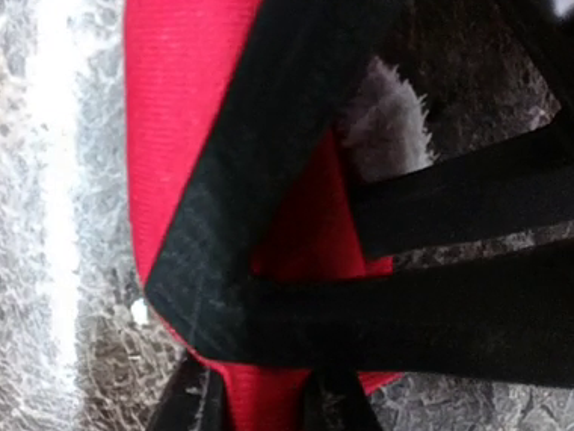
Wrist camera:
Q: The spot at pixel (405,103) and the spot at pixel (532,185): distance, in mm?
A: 28 millimetres
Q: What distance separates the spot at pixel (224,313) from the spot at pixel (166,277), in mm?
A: 9 millimetres
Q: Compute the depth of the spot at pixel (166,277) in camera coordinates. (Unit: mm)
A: 68 millimetres
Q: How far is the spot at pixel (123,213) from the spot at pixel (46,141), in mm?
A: 19 millimetres
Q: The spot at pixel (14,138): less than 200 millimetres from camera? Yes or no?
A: yes
